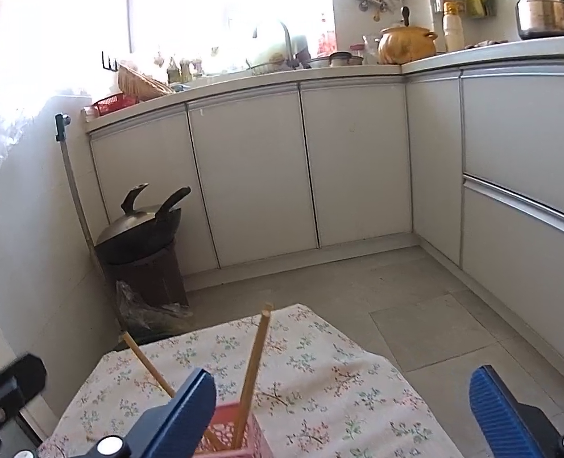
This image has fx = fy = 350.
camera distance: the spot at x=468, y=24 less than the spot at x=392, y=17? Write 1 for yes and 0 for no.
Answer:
1
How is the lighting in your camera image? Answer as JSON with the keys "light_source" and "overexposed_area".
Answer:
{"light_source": "daylight from the window", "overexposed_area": "the window at the upper left"}
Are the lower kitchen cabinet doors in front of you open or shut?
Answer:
The lower cabinet doors are shut.
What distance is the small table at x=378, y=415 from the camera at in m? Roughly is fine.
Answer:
approx. 0.4 metres
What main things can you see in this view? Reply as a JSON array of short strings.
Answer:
["white cabinets", "countertop", "wok with lid", "floral tablecloth", "pink basket", "wooden sticks", "orange pot", "metal pot", "faucet", "red basket", "long pole", "tiled floor", "blue gripper fingers"]
